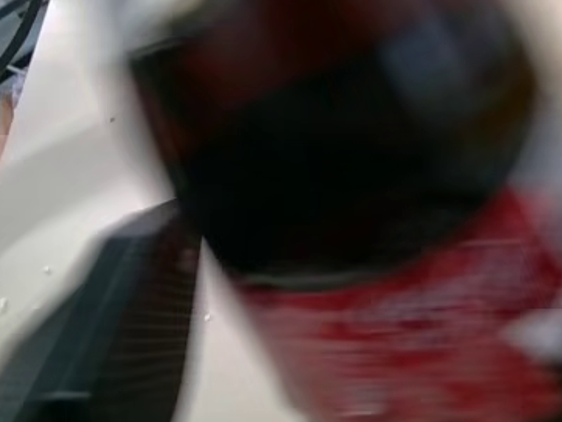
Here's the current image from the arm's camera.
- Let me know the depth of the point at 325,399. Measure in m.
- 0.074 meters
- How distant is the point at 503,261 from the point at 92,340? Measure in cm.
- 4.4 centimeters
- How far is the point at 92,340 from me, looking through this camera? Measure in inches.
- 2.5 inches
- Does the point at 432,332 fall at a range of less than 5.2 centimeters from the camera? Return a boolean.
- false
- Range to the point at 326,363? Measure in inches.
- 2.8 inches
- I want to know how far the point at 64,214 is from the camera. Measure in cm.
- 29.6 centimeters
